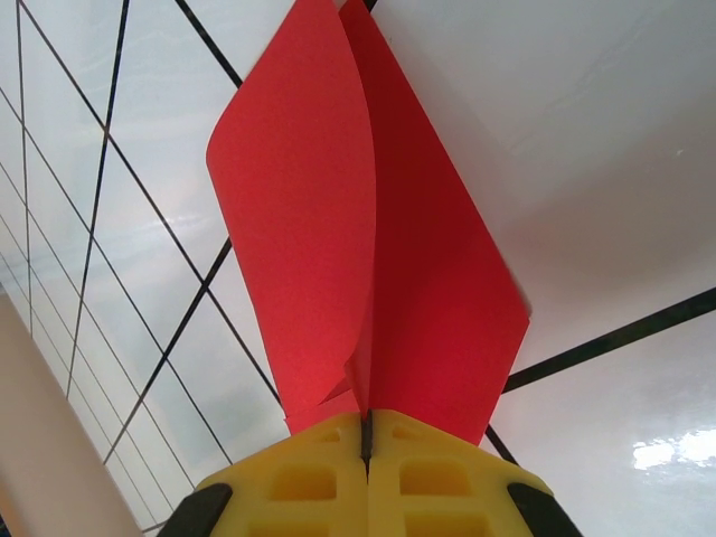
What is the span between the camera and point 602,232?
0.093 metres

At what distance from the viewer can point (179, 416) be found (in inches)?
12.26

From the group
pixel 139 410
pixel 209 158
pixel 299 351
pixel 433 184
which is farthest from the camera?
pixel 139 410

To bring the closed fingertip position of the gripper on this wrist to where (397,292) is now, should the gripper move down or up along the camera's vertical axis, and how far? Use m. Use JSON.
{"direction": "up", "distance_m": 0.030}

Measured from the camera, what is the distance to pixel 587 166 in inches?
3.58

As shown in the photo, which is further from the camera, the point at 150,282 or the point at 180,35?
the point at 150,282

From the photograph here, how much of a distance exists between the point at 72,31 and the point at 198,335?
0.166 m

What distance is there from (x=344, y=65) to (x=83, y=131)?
20.9 centimetres

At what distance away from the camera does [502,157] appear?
0.102 meters

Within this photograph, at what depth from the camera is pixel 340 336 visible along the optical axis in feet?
0.424

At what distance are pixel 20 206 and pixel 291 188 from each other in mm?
393

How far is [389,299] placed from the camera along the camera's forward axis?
4.17 inches

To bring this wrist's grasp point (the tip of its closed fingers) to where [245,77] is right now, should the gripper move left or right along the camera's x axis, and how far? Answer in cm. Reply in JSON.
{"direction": "left", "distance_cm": 4.0}

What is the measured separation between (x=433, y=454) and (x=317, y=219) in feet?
0.249

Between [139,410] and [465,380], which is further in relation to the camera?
[139,410]

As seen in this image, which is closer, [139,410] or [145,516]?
[139,410]

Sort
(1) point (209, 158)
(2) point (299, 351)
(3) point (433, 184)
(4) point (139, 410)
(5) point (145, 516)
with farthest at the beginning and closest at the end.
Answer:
(5) point (145, 516) → (4) point (139, 410) → (1) point (209, 158) → (2) point (299, 351) → (3) point (433, 184)

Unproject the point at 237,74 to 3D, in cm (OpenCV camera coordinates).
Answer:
(-4.1, -6.8, 15.1)

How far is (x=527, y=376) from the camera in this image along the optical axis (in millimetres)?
117

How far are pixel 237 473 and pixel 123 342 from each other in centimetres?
31.9

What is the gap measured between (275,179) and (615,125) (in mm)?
95

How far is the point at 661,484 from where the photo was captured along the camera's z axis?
0.340 ft

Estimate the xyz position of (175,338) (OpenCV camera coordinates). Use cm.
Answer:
(-11.1, 3.9, 26.7)

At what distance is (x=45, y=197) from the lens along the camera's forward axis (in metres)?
0.343

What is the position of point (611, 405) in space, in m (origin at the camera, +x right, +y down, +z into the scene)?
(0.061, 0.032, 0.105)

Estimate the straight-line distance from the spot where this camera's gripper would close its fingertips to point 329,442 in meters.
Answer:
0.019

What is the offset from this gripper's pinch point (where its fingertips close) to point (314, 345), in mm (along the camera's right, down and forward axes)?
(-16, -12, 47)
